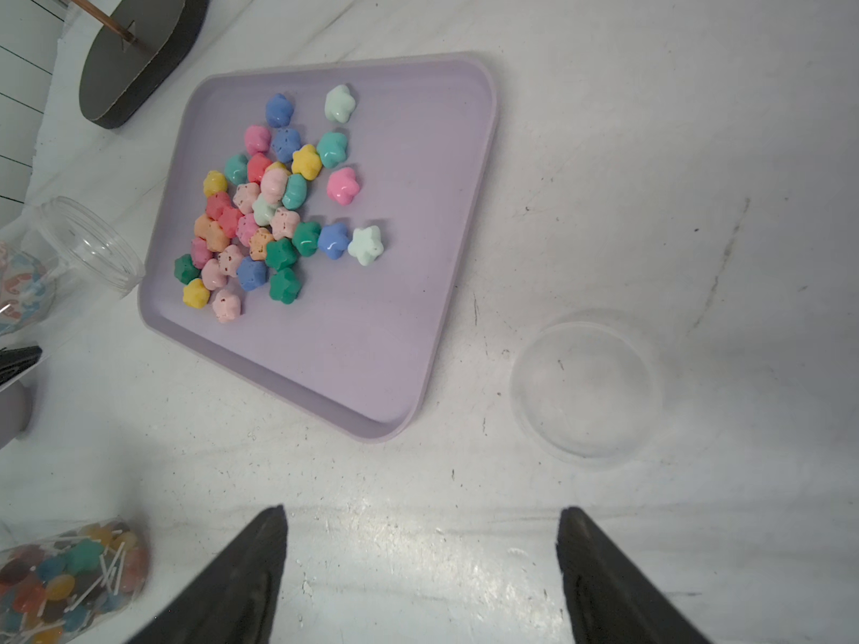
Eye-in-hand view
the lilac tray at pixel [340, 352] left-right relation to gripper:
left
the lilac tray forward offset from fingertips along the gripper's pointing direction (inches):
5.7
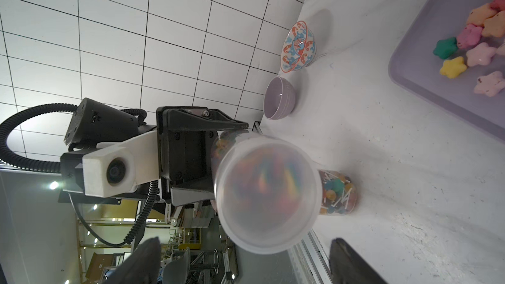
the lilac tray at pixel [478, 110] left-right relation to gripper:
right
the lilac tray forward offset from fingertips along the gripper's pointing direction (inches):
6.0
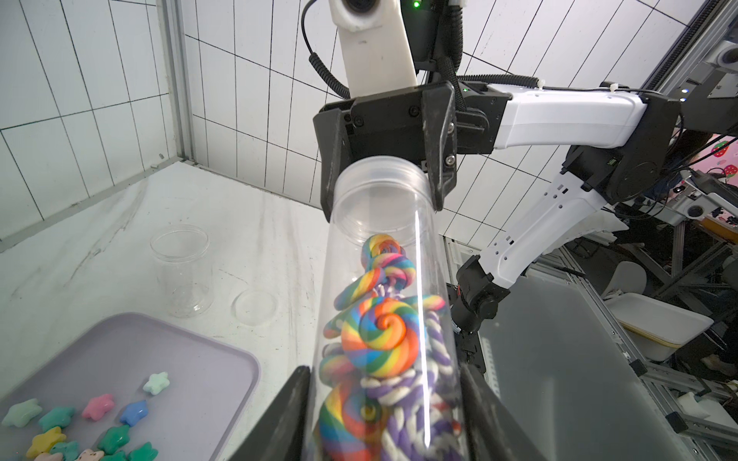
the lilac tray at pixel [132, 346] left-right relation to gripper:
left
the lilac tray forward offset from fingertips along the gripper's pointing direction (inches):
6.9
